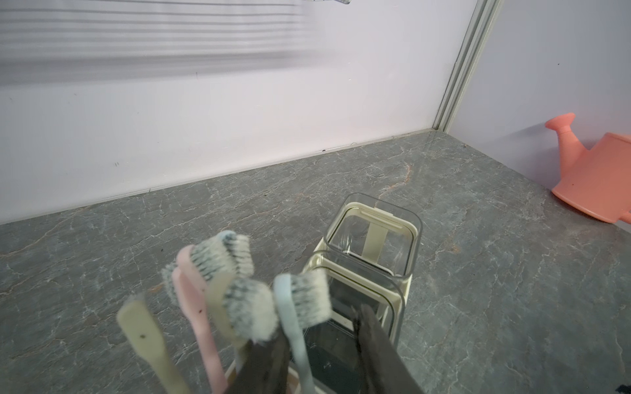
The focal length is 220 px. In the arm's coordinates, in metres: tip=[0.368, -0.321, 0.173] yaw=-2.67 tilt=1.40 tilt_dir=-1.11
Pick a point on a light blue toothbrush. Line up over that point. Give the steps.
Light blue toothbrush: pixel (289, 317)
Spot straight below the gripper: (318, 319)
Gap right in the image ≈ -0.011 m
Gap up in the image ≈ -0.011 m
Image right, in the arm's axes = (cos(yaw), sin(yaw)) = (cos(-2.67), sin(-2.67)) = (-0.891, -0.454)
Image up, in the arm's axes = (-sin(yaw), cos(yaw)) = (0.454, -0.891)
Move = gap right × image right + gap up × image up = -0.011 × (-0.891, -0.454) + (-0.011) × (0.454, -0.891) = (0.005, 0.015) m
Target = tip + move = (0.368, -0.321) + (0.005, 0.015) = (0.373, -0.306) m
Length of the move = √(0.005² + 0.015²) = 0.016 m
Lined up before moving (within 0.02 m)? 0.016 < 0.02, so yes
